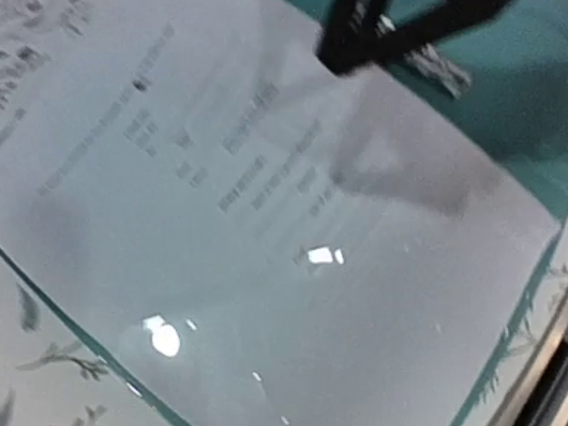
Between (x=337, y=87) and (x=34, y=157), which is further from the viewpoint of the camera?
(x=337, y=87)

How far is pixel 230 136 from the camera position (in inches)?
11.24

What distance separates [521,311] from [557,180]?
98 millimetres

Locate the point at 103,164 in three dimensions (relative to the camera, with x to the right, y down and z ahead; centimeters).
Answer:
(-10.2, -2.8, 27.0)

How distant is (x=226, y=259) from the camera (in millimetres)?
252

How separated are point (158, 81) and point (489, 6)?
20.8 cm

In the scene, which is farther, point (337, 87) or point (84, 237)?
point (337, 87)

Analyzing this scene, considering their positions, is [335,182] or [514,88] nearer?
[335,182]

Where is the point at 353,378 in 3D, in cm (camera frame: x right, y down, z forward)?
(3.5, 7.9, 23.2)

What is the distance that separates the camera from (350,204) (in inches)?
10.77

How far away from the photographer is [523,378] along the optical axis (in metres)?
0.239

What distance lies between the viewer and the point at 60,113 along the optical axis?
0.283 metres

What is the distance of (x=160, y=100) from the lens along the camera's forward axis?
293 mm

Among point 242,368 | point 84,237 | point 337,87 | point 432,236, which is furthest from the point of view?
point 337,87

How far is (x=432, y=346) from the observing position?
24.2cm

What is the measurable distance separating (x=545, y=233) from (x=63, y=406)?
0.938ft

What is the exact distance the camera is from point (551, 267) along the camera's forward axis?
0.885 ft

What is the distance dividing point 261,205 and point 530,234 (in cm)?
16.3

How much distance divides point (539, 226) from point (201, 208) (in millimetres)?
203

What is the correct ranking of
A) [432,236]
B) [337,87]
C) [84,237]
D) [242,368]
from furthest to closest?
1. [337,87]
2. [432,236]
3. [84,237]
4. [242,368]

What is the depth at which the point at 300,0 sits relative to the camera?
34.6 cm

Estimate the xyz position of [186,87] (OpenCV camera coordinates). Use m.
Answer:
(-0.059, -0.079, 0.299)

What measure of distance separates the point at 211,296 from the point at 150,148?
0.095 metres
